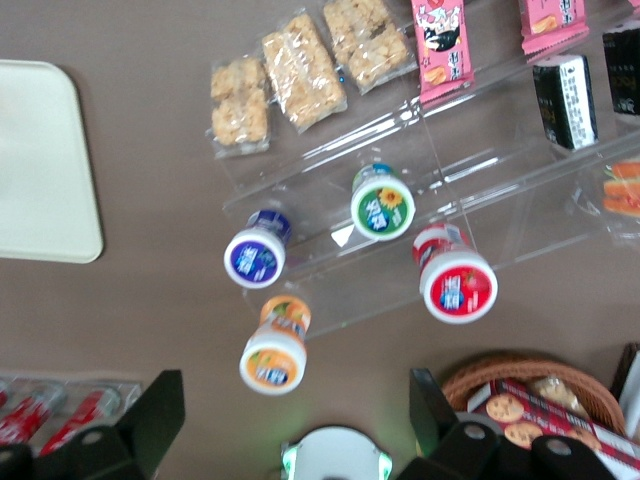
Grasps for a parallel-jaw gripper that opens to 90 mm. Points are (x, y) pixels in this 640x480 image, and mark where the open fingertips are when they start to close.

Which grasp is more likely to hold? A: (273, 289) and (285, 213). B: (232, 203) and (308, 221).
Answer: A

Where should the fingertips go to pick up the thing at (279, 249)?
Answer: [[226, 230], [293, 267]]

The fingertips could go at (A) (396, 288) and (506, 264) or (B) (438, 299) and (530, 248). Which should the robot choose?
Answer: A

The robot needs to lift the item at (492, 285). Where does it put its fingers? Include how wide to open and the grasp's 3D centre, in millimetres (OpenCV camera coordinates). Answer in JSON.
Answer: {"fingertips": [[409, 295], [496, 255]], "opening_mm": 76, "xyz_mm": [104, 29, 315]}

